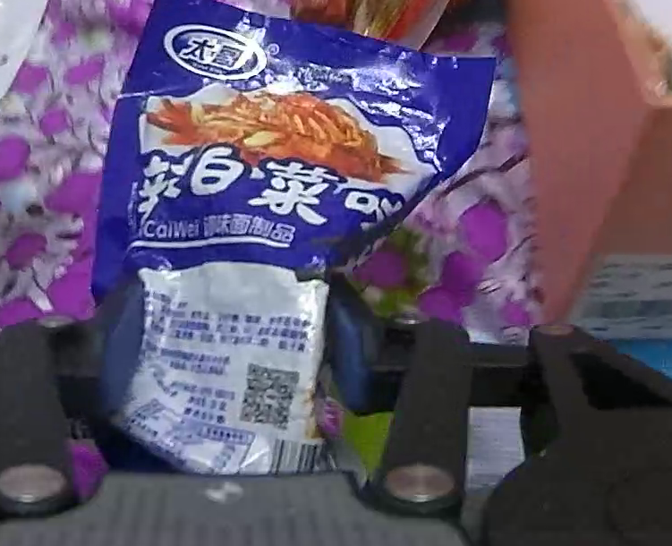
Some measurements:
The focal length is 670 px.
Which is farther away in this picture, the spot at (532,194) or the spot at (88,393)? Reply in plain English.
I think the spot at (532,194).
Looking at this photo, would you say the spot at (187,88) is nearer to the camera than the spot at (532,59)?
yep
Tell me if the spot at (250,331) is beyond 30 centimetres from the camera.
nope
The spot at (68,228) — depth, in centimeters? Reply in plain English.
Its depth is about 27.6 centimetres.
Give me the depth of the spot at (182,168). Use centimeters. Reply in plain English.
Estimated at 15.9 centimetres.
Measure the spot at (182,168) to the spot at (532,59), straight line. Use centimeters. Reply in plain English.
About 18.1 centimetres apart.
